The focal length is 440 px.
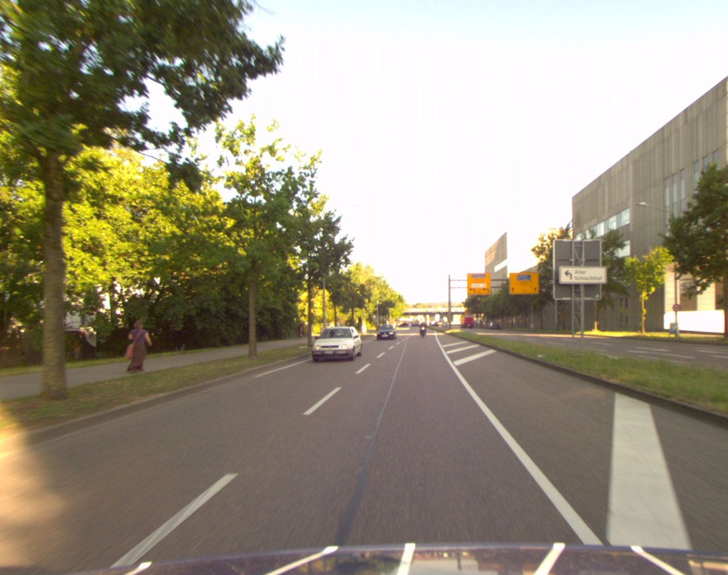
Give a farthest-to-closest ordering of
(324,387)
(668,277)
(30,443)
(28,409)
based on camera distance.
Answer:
(668,277) → (324,387) → (28,409) → (30,443)

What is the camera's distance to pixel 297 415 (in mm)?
8002

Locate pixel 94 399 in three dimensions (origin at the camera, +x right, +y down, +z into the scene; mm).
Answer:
(-5747, 2457, 10081)

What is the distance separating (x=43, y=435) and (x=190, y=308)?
19.2 meters

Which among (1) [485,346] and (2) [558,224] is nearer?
(1) [485,346]

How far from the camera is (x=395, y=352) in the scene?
22.8 m

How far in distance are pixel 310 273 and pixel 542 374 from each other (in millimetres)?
17544

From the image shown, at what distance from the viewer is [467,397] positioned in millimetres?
9048

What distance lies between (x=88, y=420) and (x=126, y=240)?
67.6ft

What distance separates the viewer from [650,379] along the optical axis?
912cm

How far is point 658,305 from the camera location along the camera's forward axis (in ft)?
145

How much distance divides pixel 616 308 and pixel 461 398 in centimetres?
5448

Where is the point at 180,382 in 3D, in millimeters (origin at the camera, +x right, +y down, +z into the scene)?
(-4835, 2578, 12277)

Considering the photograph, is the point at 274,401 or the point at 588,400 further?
the point at 274,401

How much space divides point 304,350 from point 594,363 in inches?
622

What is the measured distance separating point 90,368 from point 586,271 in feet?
56.2

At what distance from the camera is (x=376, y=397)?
9492 mm

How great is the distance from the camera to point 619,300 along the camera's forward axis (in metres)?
53.1

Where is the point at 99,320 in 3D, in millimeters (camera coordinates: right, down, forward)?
(-12196, 1648, 22125)

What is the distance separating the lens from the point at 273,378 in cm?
1347

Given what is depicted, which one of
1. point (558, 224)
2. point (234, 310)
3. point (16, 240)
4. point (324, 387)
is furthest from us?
point (558, 224)

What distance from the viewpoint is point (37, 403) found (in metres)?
9.71

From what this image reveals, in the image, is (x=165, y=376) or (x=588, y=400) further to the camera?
(x=165, y=376)
